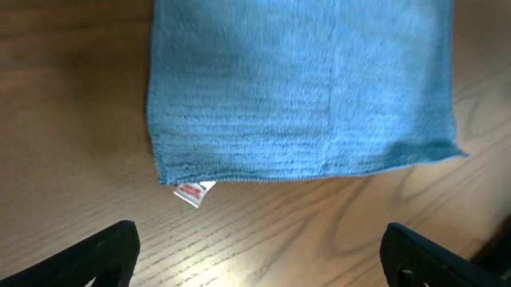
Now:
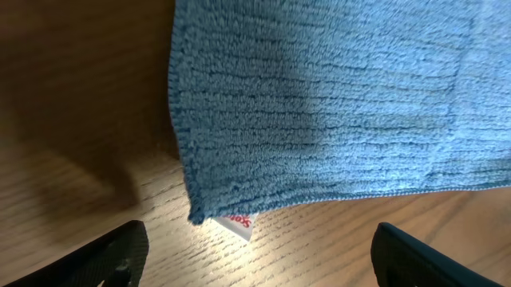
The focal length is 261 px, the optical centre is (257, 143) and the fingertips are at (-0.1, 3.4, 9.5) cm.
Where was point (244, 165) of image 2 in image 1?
[192, 156]
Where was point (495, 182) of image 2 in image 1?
[372, 170]
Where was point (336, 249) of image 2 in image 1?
[266, 221]
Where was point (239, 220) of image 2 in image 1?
[192, 194]
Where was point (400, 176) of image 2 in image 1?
[302, 166]
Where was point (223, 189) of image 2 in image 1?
[179, 167]
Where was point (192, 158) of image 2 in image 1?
[160, 149]
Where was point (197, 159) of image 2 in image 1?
[163, 150]
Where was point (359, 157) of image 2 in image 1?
[270, 153]
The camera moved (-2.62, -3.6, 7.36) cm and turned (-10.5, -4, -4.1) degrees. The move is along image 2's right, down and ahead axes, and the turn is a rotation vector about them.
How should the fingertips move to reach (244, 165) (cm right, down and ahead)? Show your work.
Match in image 1: (192, 156)
Lens distortion: small
Corrected for the turn = (192, 156) rotated by (10.5, 4, 4.1) degrees = (212, 104)
Parallax in y = 104 − 165 = -61 px
Pixels from centre = 104 − 143 = -39 px
Depth = (focal length × move down − pixels from centre × move ahead) ÷ parallax = (261 × (-3.6) − (-39) × 7.36) ÷ (-61) = (-939.6 − (-287.04)) ÷ (-61) = -652.56 ÷ (-61) = 10.7 cm
Right of the camera = (x − centre x) × depth ÷ focal length = (244 − 257) × 10.7 ÷ 261 = -0.5 cm
Down from the camera = (y − centre y) × depth ÷ focal length = (165 − 143) × 10.7 ÷ 261 = 0.9 cm
Offset = (right, down, depth) − fingertips = (-0.5, 0.9, 10.7) − (-0.1, 3.4, 9.5) = (-0.4, -2.5, 1.2) cm
Is that point where the fingertips would close? no
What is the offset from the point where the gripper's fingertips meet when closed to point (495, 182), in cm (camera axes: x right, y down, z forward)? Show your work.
Match in image 1: (372, 170)
Lens distortion: small
Corrected for the turn = (372, 170) rotated by (10.5, 4, 4.1) degrees = (393, 131)
Parallax in x = 393 − 495 = -102 px
Pixels from centre = 393 − 257 = 136 px
Depth = (focal length × move right − pixels from centre × move ahead) ÷ parallax = (261 × (-2.62) − 136 × 7.36) ÷ (-102) = (-683.82 − 1000.96) ÷ (-102) = -1684.78 ÷ (-102) = 16.5 cm
Right of the camera ≈ 15.3 cm
Down from the camera ≈ 2.5 cm
Offset = (right, down, depth) − fingertips = (15.3, 2.5, 16.5) − (-0.1, 3.4, 9.5) = (15.4, -0.9, 7.0) cm
Is that point where the fingertips would close? no
